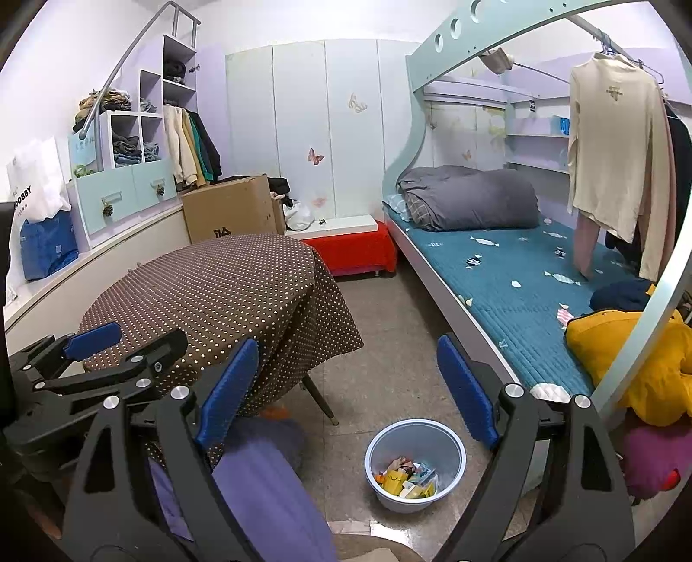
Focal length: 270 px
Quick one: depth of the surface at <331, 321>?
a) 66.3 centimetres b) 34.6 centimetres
a
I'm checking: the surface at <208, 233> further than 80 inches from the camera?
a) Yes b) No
b
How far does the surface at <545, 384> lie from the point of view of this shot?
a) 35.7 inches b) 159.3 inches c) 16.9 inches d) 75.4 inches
c
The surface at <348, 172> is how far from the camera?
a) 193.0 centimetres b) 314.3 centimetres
a
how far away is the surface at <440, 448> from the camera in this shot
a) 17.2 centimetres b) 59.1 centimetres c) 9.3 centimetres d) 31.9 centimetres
b
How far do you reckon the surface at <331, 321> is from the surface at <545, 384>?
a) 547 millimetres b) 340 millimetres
a
